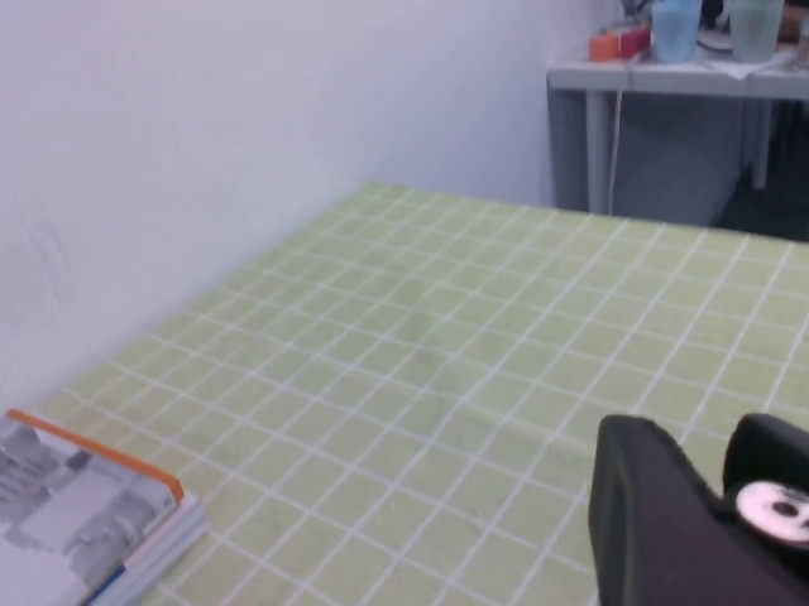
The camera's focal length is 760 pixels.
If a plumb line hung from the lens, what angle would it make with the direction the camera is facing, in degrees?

57

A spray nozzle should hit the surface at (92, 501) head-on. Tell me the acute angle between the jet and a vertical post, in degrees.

2

